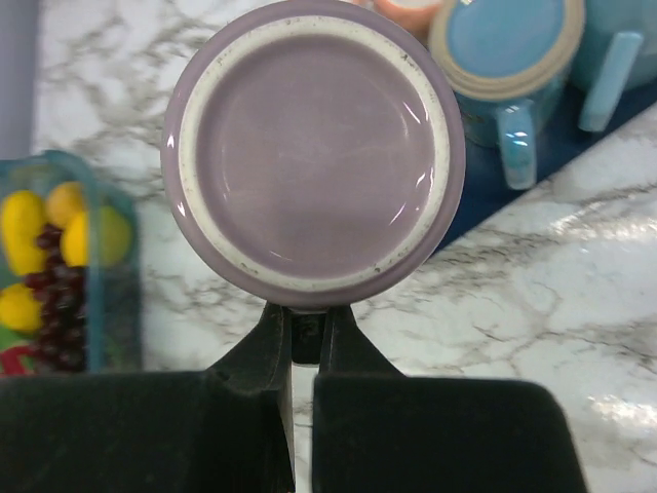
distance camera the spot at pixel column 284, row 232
0.106 m

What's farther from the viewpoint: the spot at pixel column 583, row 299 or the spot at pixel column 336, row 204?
the spot at pixel column 583, row 299

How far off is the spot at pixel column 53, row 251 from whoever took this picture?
0.493 m

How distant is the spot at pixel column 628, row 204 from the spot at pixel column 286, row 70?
0.309 m

